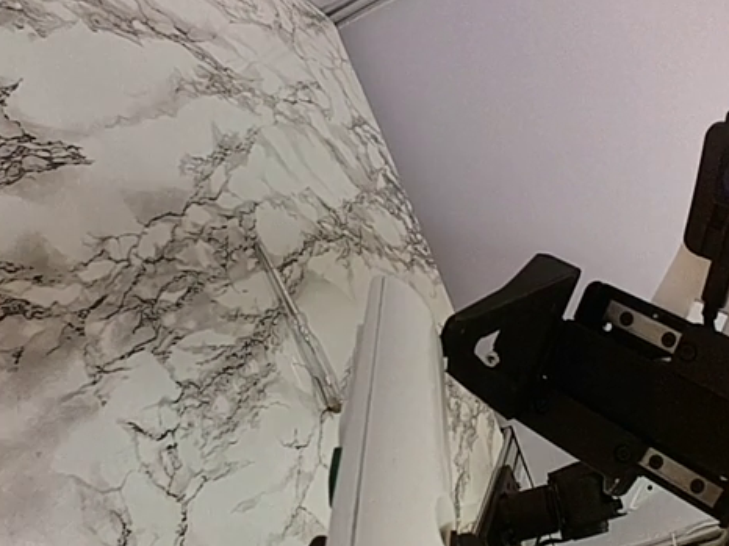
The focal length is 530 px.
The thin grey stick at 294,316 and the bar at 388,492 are thirty centimetres apart.
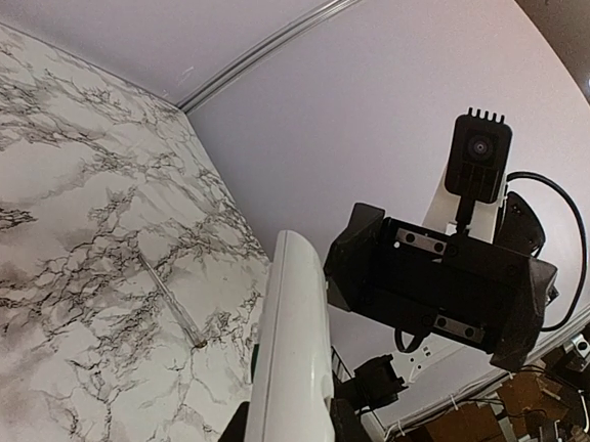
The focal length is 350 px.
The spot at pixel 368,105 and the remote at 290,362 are seventy-nine centimetres apart.
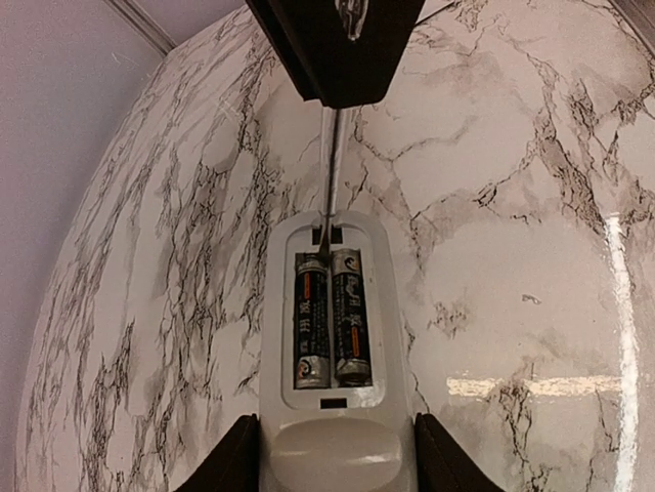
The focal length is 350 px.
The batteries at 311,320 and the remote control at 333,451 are four centimetres apart.
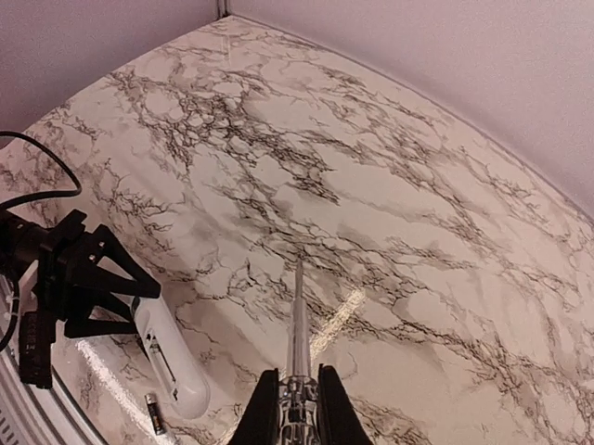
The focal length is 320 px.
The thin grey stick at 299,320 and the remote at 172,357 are fifteen centimetres apart.
